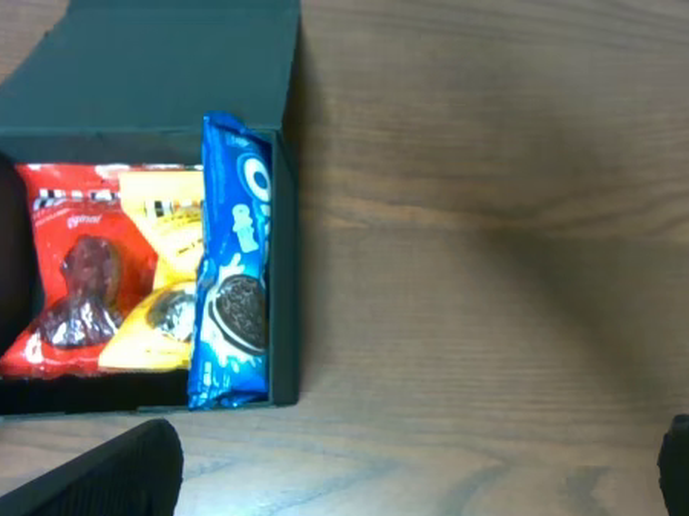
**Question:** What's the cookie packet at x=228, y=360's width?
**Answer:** I'd estimate 4.0 cm.

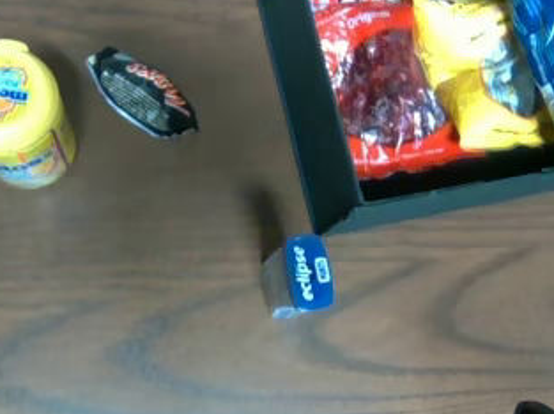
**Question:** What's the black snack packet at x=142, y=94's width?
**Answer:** I'd estimate 3.7 cm.

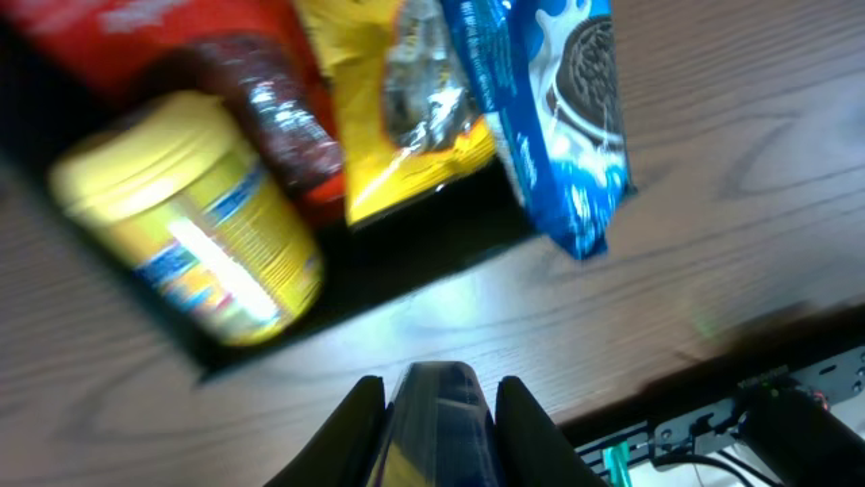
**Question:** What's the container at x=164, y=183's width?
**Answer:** I'd estimate 5.7 cm.

